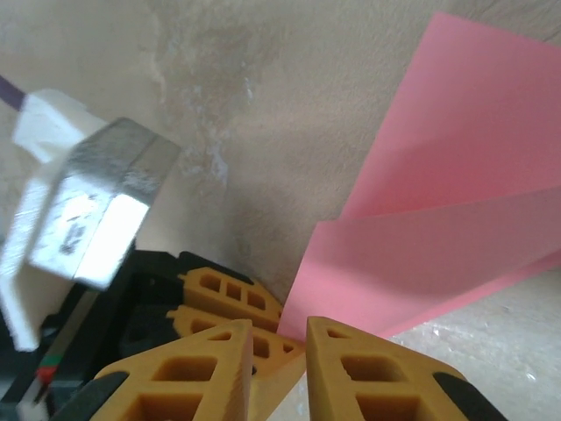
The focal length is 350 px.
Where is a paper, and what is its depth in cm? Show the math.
Location: (447, 223)
Opposite edges: (405, 328), (519, 36)
Span in pixels = √((519 − 405)² + (328 − 36)²) = 313 px
Physical span ≈ 10.1 cm
Distance = focal length × physical span ÷ span in pixels = 350 × 10.1 ÷ 313 = 11.3 cm
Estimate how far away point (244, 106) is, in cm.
16.4
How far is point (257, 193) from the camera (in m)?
0.17
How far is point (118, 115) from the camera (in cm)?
24.2
